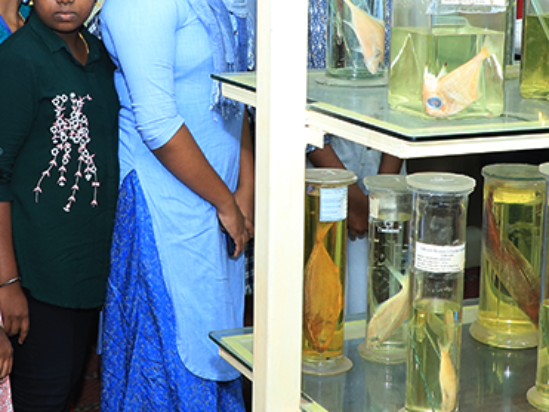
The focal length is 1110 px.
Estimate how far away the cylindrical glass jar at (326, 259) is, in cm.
164.3
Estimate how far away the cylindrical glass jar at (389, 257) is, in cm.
160.6
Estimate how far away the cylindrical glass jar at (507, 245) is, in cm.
167.5
